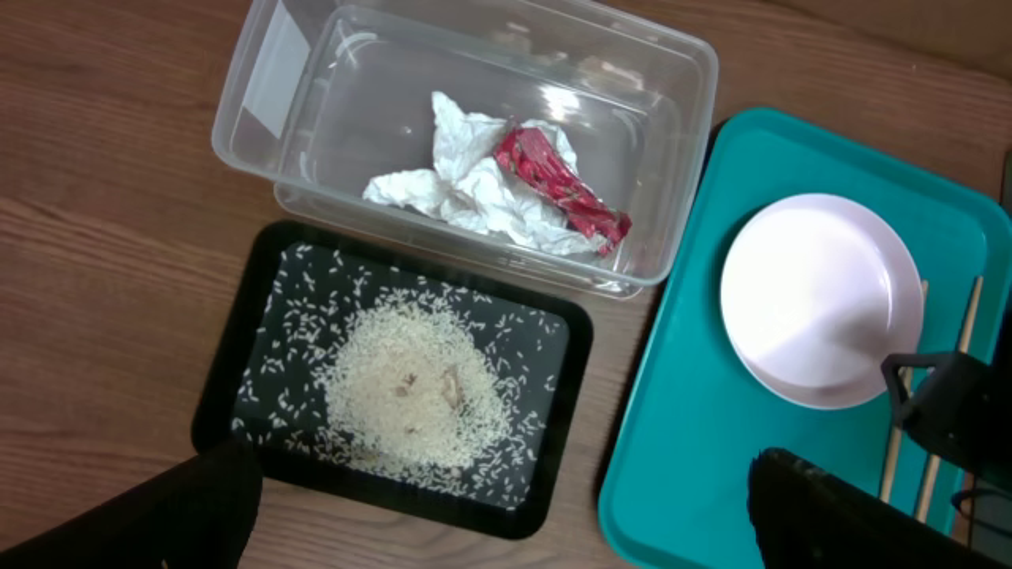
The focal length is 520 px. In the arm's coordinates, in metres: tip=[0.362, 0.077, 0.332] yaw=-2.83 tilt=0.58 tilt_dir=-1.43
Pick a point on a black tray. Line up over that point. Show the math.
Black tray: at (476, 514)
Where the gripper would land: (461, 371)
Error right in the picture ≈ 0.014 m
Error up in the picture ≈ -0.117 m
Picture right, in the arm's axes = (cos(yaw), sin(yaw)) = (cos(-2.83), sin(-2.83)) = (-0.952, -0.307)
Picture up, in the arm's axes = (-sin(yaw), cos(yaw)) = (0.307, -0.952)
Move = error right × picture right + error up × picture up = 0.014 × (-0.952, -0.307) + (-0.117) × (0.307, -0.952) = (-0.049, 0.107) m
Goal = tip + move = (0.362, 0.077) + (-0.049, 0.107) = (0.313, 0.184) m
Length of the move = √((-0.049)² + 0.107²) = 0.118 m
Lined up before the move (within 0.02 m)? 0.118 ≥ 0.02, so no
